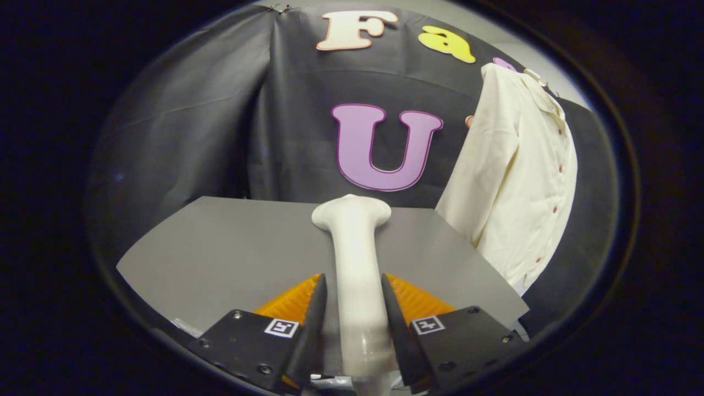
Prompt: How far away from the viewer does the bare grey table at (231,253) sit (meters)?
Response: approx. 0.169 m

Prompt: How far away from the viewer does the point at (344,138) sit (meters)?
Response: approx. 0.487 m

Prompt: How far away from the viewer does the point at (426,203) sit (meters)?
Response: approx. 0.581 m

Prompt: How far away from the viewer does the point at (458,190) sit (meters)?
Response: approx. 0.259 m

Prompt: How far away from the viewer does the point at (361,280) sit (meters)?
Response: approx. 0.130 m

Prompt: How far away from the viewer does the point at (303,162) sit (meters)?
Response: approx. 0.514 m

